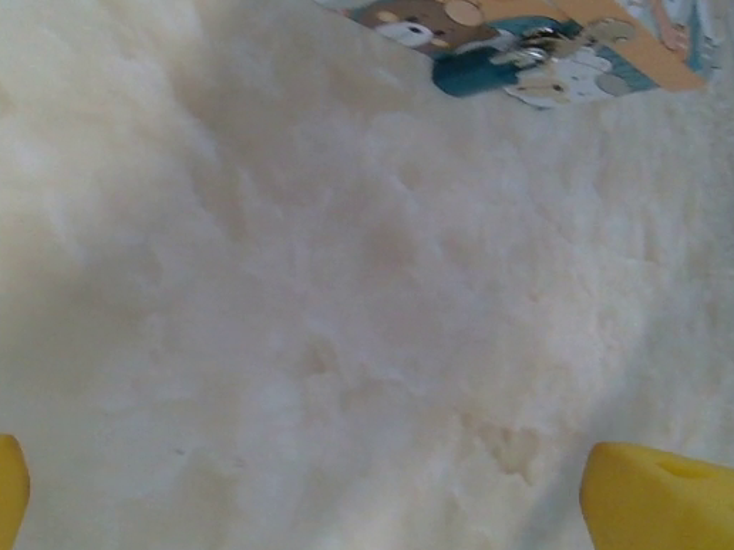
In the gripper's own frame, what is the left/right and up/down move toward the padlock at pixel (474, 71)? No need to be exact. right: 0.07 metres, up: 0.04 metres
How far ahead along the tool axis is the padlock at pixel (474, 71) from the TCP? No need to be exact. 0.16 metres
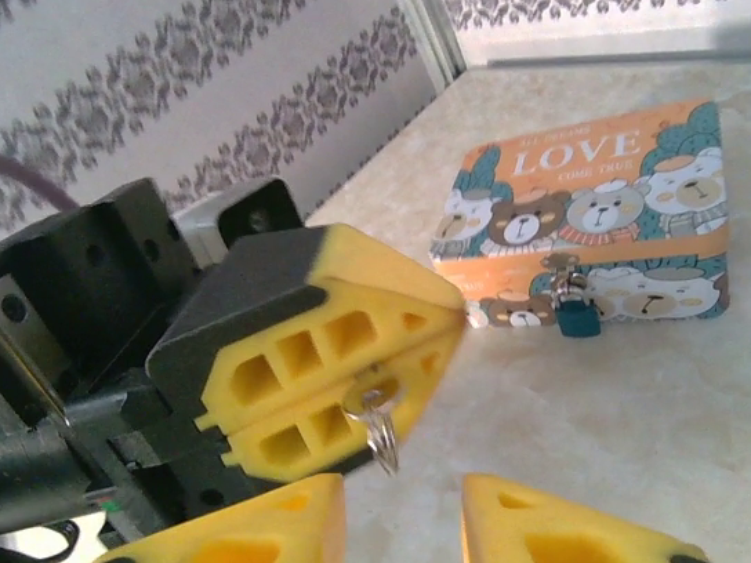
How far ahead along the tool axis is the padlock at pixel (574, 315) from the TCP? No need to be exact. 0.23 metres
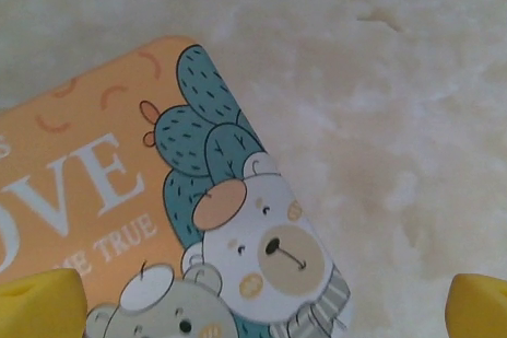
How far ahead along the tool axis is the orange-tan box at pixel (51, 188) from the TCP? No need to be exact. 0.05 metres
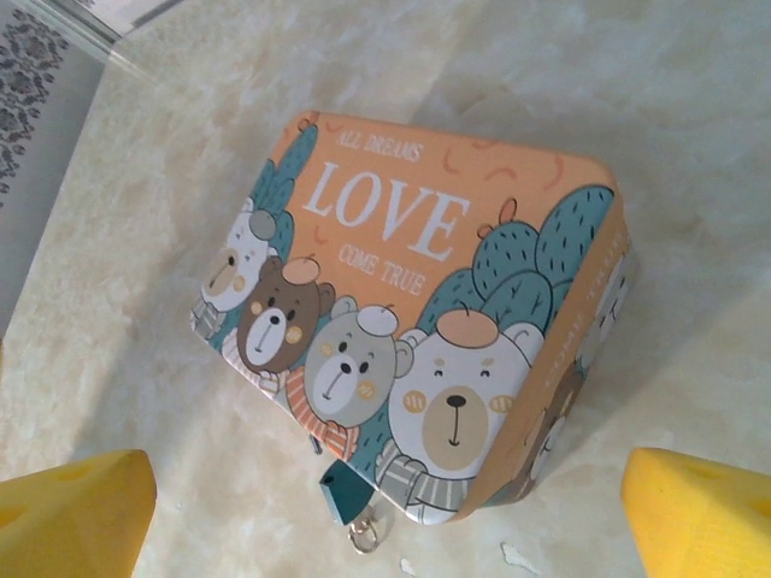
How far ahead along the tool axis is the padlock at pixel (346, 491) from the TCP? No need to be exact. 0.09 metres
